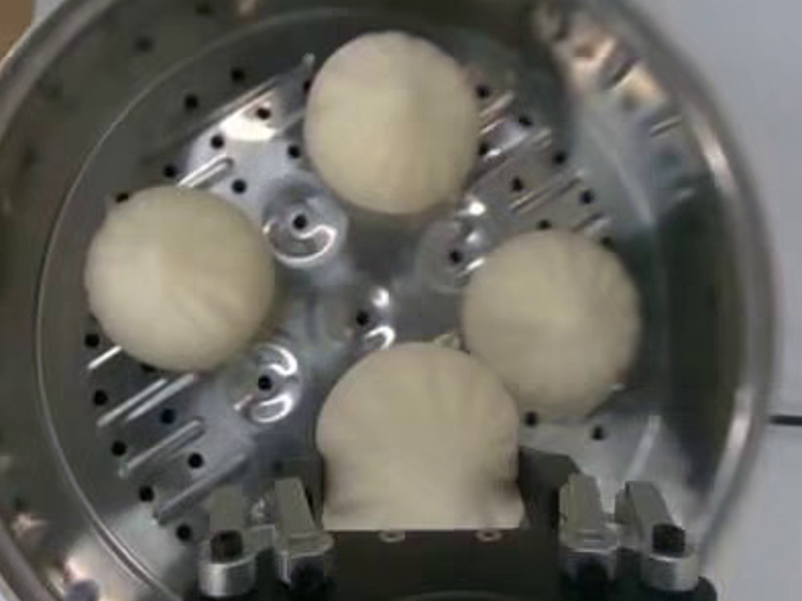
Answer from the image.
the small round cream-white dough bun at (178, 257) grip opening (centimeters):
7
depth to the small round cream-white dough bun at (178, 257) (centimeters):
25
